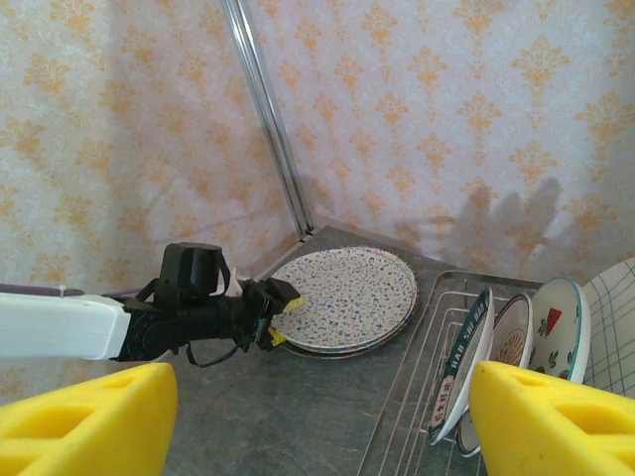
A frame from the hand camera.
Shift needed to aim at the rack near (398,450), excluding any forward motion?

Right by 9.2 centimeters; down by 36.5 centimeters

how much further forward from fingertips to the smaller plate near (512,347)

23.5 centimeters

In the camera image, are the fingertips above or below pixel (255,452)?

Above

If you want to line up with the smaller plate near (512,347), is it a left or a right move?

Right

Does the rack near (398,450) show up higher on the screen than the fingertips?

No

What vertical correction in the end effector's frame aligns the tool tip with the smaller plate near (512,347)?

Down by 20.4 centimeters

